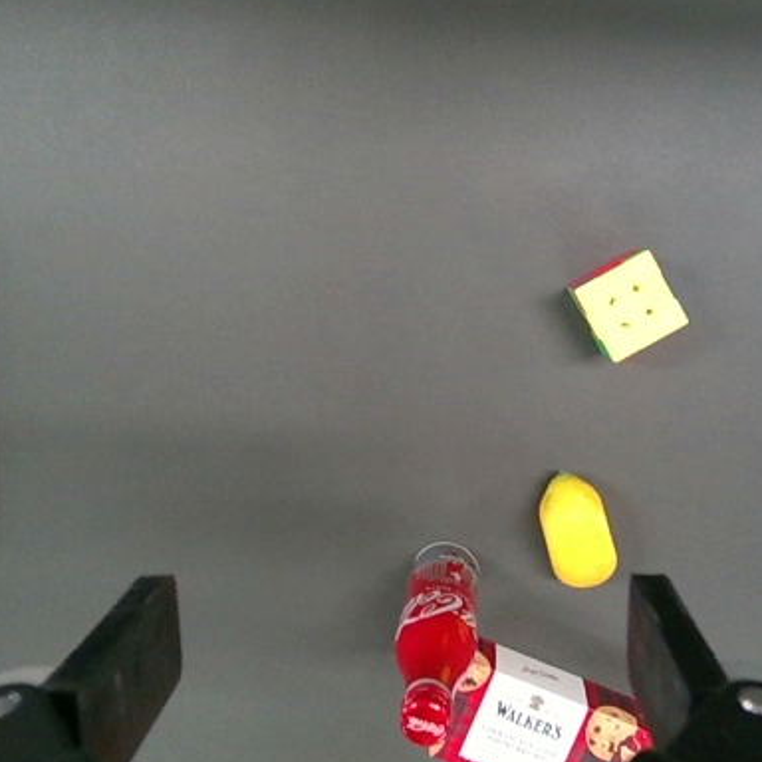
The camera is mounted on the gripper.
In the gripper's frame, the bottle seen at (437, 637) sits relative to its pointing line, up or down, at 174 millimetres down.
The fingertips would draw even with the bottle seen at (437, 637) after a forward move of 287 millimetres.
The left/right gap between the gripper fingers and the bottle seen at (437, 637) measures 4 millimetres right.
